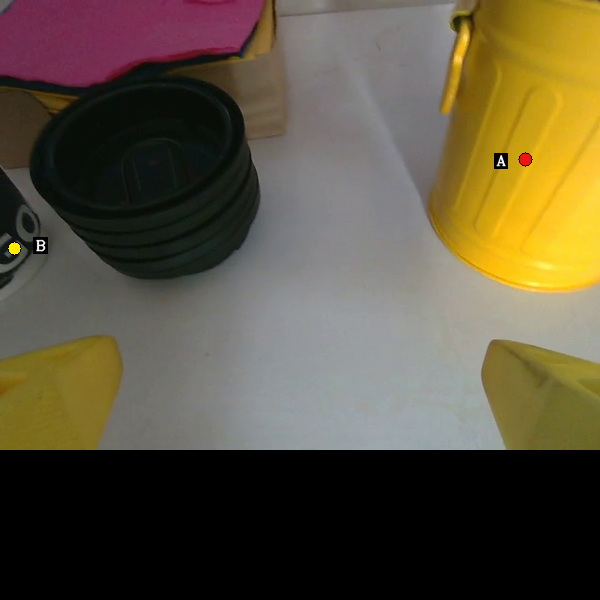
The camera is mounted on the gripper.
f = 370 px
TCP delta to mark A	Right 75 mm, up 37 mm, forward 52 mm
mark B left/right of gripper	Left
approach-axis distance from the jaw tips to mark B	88 mm
